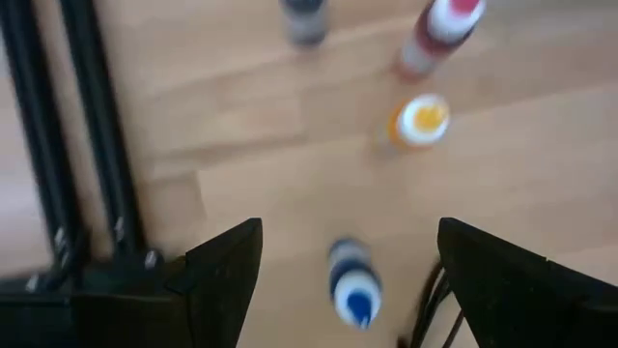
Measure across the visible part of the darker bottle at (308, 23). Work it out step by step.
Actual span: about 3.1 cm
Opposite edges: (287, 23), (325, 23)
Span in pixels = 325 - 287 = 38 px
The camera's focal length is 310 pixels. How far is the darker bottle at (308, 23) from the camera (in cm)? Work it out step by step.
Distance = focal length * actual span / span in pixels = 310 * 3.1 / 38 = 25.3 cm
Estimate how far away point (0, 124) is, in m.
0.272
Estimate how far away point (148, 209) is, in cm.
27.9
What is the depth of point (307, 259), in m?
0.286
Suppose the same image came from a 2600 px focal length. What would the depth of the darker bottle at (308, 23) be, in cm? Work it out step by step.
Distance = focal length * actual span / span in pixels = 2600 * 3.1 / 38 = 212.1 cm
